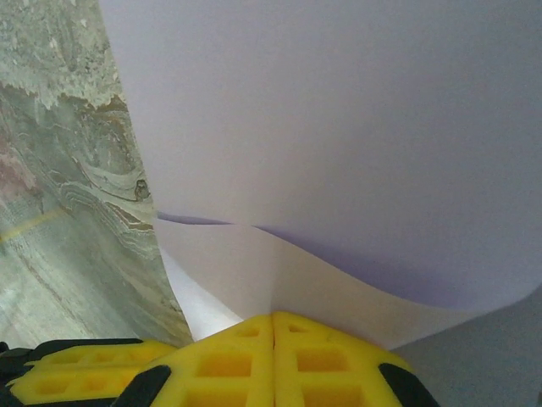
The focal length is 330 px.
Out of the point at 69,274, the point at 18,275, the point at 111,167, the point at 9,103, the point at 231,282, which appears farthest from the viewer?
the point at 18,275

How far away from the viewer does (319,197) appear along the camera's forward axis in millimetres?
72

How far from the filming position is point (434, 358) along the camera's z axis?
0.068 metres

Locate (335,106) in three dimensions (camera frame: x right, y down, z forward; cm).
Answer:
(1.2, -1.8, 6.3)

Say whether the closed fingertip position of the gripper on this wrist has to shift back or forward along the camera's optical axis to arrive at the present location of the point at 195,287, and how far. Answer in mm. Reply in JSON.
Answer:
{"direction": "forward", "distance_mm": 18}

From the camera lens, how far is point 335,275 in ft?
0.248

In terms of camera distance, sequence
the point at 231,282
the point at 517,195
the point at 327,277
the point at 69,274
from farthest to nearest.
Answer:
1. the point at 69,274
2. the point at 231,282
3. the point at 327,277
4. the point at 517,195

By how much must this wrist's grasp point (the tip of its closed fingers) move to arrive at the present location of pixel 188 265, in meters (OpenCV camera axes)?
(-0.029, -0.015, 0.016)

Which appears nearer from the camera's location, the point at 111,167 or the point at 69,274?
the point at 111,167

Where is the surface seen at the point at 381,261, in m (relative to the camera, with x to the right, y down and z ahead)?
(0.022, 0.012, 0.068)

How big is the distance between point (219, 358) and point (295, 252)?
29mm

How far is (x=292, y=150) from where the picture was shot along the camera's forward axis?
0.071 m

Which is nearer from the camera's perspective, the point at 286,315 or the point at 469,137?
the point at 469,137

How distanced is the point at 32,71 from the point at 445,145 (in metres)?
0.151

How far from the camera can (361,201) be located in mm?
66

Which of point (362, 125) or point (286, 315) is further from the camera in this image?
point (286, 315)

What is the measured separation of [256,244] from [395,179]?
0.041 metres

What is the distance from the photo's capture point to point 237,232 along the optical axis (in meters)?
0.090

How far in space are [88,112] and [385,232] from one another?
0.107 m

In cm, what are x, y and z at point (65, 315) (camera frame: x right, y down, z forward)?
(-13.8, 7.4, 21.9)

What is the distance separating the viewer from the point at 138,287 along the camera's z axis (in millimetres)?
139

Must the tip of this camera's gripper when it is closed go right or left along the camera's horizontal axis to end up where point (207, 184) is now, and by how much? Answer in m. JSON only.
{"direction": "left", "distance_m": 0.019}

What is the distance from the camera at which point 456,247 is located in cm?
5.8

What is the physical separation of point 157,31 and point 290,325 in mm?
81

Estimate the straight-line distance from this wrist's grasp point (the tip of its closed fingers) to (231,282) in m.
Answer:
0.019

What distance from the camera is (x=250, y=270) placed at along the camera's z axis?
0.092 meters

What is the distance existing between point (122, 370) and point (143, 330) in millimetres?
37
